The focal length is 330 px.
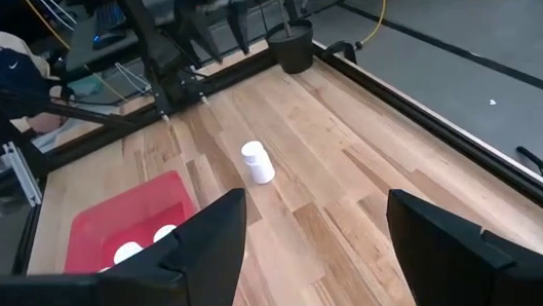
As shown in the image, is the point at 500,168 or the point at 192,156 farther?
the point at 192,156

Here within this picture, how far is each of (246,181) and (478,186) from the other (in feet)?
1.22

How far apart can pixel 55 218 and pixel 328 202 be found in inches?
21.98

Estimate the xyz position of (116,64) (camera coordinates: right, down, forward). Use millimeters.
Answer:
(-565, -324, 1230)

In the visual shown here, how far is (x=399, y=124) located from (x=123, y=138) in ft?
2.16

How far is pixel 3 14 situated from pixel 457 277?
160.21 inches

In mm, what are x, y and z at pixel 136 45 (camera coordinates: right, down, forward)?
(-483, -384, 1199)

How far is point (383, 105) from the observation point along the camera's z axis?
2.115ft

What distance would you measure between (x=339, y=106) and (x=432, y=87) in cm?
154.0

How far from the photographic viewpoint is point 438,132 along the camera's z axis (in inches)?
21.25

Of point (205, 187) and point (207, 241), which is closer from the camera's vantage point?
point (207, 241)

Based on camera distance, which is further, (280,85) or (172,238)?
(280,85)

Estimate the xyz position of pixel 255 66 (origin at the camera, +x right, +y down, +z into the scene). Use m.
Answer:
(-0.044, -0.236, 0.900)

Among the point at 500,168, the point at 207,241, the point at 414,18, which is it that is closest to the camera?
the point at 207,241

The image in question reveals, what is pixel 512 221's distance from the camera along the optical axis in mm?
404

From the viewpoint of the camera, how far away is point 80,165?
2.682 ft

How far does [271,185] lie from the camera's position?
582 millimetres

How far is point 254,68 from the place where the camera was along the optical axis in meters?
0.90

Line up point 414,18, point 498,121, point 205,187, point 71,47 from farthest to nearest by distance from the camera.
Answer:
point 414,18 → point 498,121 → point 71,47 → point 205,187

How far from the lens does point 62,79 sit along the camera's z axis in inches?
64.93

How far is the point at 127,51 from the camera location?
3.964 ft

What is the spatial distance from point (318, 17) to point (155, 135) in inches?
109.97

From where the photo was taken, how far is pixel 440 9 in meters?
2.62
